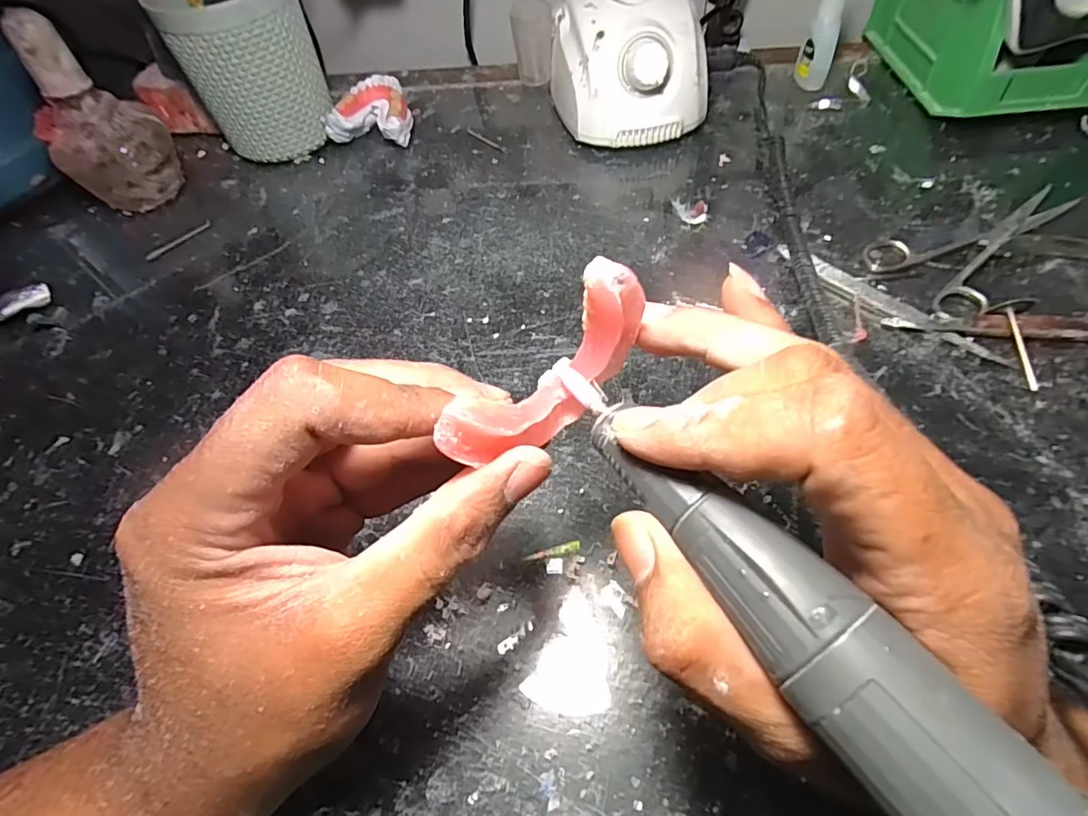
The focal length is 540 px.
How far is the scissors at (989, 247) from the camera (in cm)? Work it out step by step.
Opposite edges: (868, 270), (1082, 198)
Real span across the line of sight ≈ 13.7 cm
Apparent span = sqrt((1082 - 868)^2 + (270 - 198)^2) = 226 px
Depth = focal length * real span / apparent span = 540 * 13.7 / 226 = 32.7 cm
